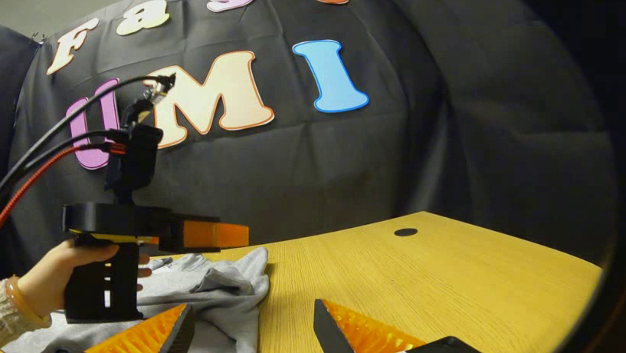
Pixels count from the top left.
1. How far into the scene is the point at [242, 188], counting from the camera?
62.0 centimetres.
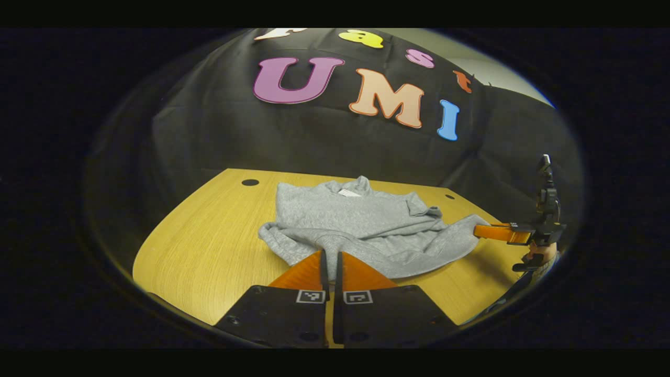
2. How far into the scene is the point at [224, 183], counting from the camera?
43.6 centimetres.
